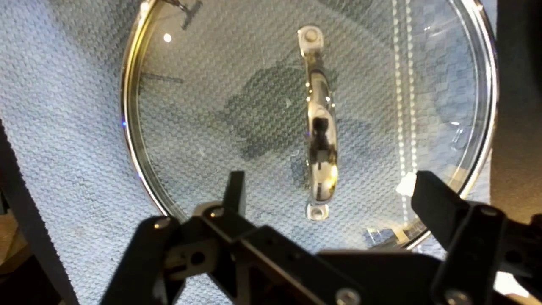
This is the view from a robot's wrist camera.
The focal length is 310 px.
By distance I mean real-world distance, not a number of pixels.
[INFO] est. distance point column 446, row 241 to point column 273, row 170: 12.5 cm
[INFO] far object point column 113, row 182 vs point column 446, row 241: point column 113, row 182
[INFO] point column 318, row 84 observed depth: 16.1 cm
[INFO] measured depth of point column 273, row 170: 23.1 cm
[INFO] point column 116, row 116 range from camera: 22.0 cm
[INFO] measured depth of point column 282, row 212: 24.1 cm
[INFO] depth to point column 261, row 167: 23.0 cm
